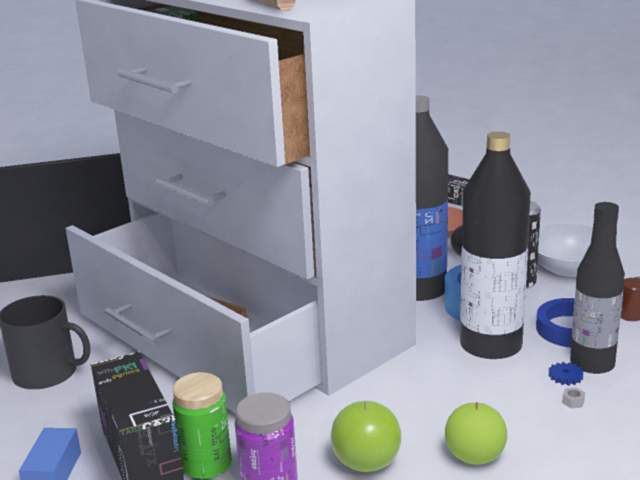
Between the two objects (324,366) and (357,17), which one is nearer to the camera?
(357,17)

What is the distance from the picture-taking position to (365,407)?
108.2cm

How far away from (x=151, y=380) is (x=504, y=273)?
0.48 m

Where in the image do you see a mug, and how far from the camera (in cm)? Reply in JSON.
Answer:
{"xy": [40, 344], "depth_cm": 126.2}

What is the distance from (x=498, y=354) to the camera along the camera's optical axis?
1300mm

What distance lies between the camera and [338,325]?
1.22 m

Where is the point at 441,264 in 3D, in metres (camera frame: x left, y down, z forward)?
(-0.187, 0.038, 1.449)

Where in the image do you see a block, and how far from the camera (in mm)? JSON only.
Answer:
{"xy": [52, 455], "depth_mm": 1097}

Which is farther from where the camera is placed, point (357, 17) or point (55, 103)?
point (55, 103)

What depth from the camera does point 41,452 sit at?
43.42 inches

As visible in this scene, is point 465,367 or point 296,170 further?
point 465,367

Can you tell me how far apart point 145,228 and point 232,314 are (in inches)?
15.68

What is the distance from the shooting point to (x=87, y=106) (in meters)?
2.49

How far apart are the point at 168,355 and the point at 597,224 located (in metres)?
0.59

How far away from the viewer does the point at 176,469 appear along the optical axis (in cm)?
107.1

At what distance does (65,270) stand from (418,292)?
602 millimetres

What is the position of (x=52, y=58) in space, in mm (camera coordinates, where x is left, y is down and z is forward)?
(844, -573, 2977)

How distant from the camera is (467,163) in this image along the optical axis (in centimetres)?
198.3

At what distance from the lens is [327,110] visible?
1.09 meters
